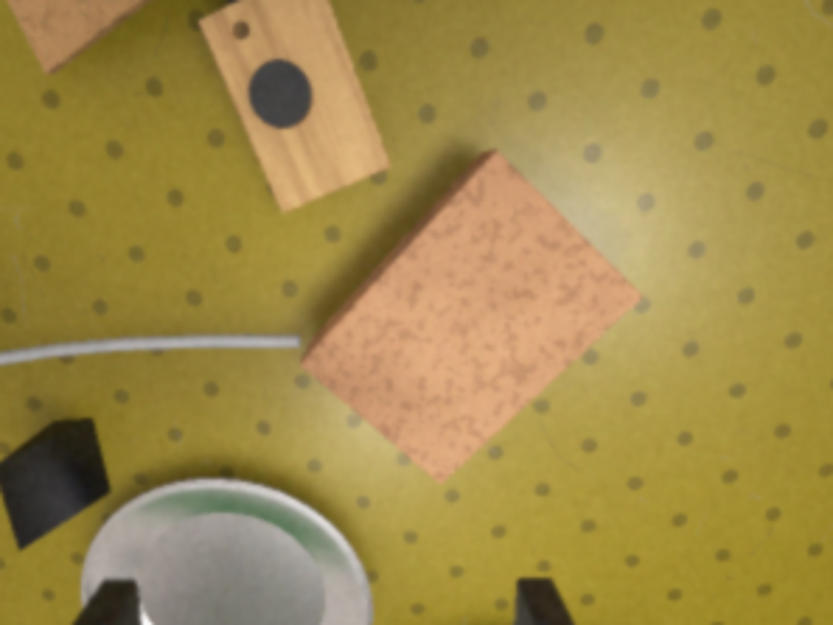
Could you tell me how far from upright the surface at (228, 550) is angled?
90°
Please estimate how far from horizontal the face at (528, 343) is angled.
0°
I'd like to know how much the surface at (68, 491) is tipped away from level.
68°
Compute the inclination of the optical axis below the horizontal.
77°
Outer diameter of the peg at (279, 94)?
2 cm
